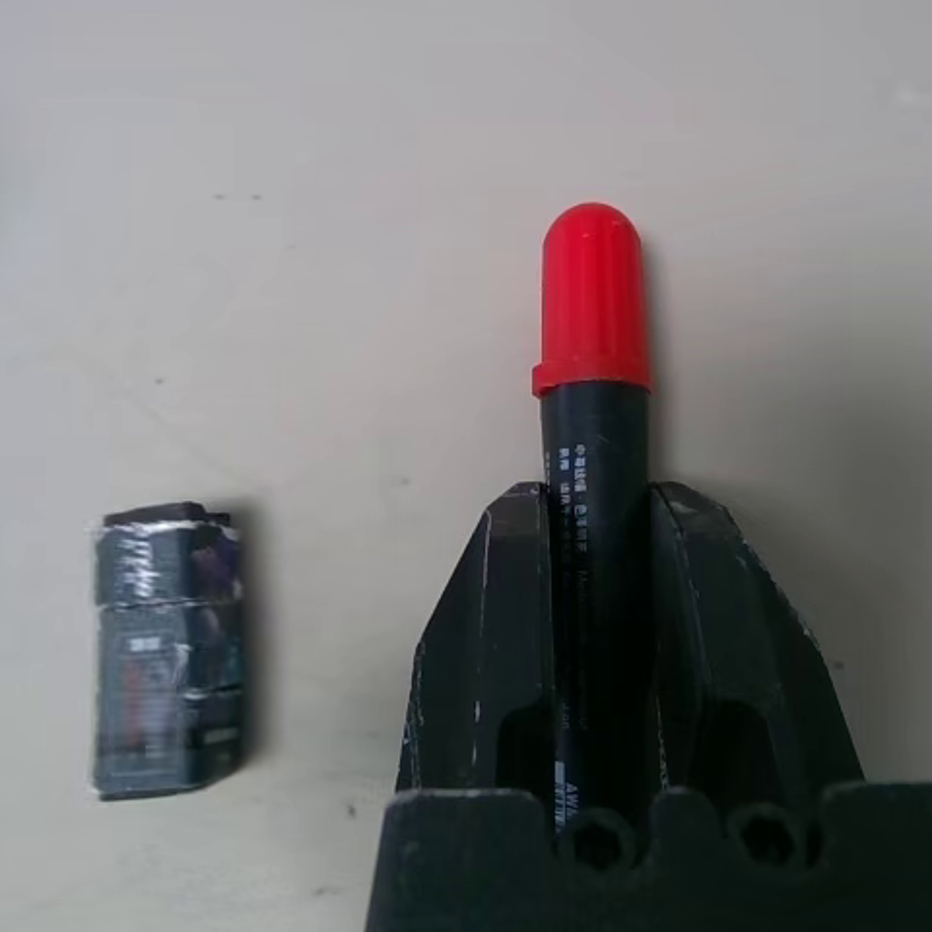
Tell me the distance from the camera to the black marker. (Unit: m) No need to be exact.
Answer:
0.11 m.
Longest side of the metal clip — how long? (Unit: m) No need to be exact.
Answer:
0.04 m.
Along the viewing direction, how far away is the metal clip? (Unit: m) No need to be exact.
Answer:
0.11 m.
